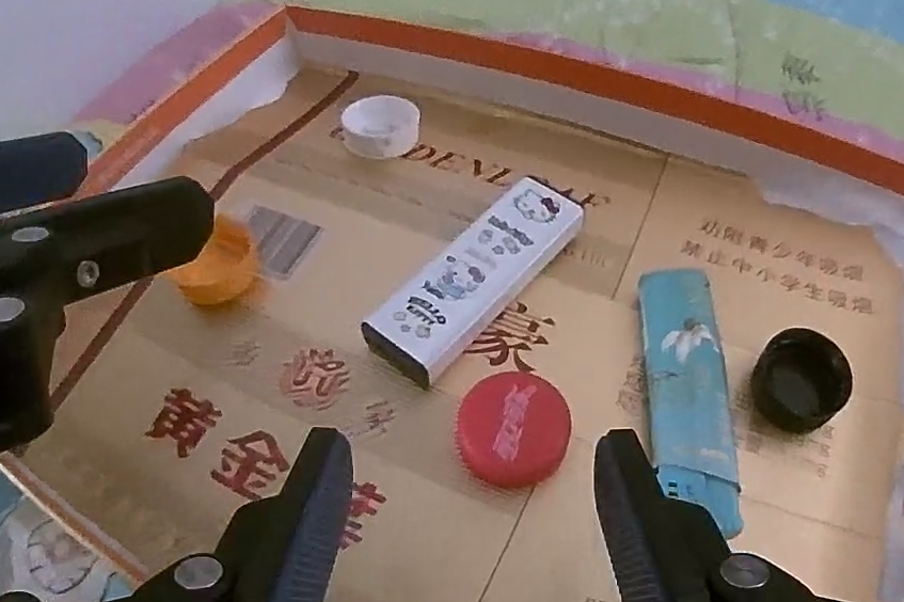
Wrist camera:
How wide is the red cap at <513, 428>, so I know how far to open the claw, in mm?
~30 mm
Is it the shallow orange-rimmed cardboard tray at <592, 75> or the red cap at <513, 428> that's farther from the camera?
The shallow orange-rimmed cardboard tray
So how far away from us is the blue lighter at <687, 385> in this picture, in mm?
~171 mm
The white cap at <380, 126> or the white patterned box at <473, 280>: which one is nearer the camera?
The white patterned box
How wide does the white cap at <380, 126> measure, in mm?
~32 mm
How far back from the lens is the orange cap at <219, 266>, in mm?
~202 mm
